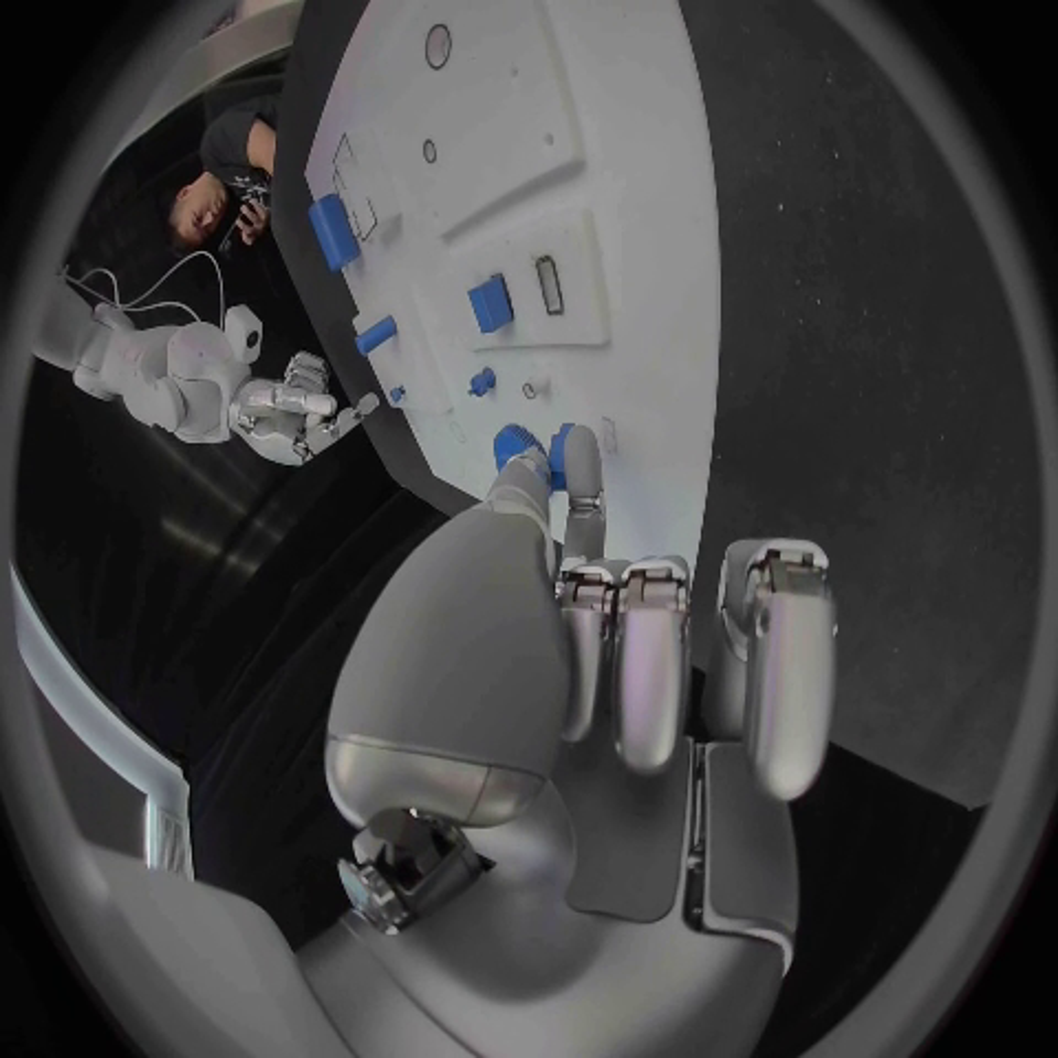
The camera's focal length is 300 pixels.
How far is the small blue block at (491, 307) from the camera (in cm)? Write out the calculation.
Real size ≈ 2.0 cm
Opposite edges: (484, 284), (498, 326)
Size in pixels = √((498 − 484)² + (326 − 284)²) = 44 px
Distance from the camera = focal length × real size ÷ size in pixels = 300 × 2.0 ÷ 44 = 13.6 cm
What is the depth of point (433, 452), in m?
0.387
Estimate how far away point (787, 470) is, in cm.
10.9
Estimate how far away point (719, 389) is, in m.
0.113
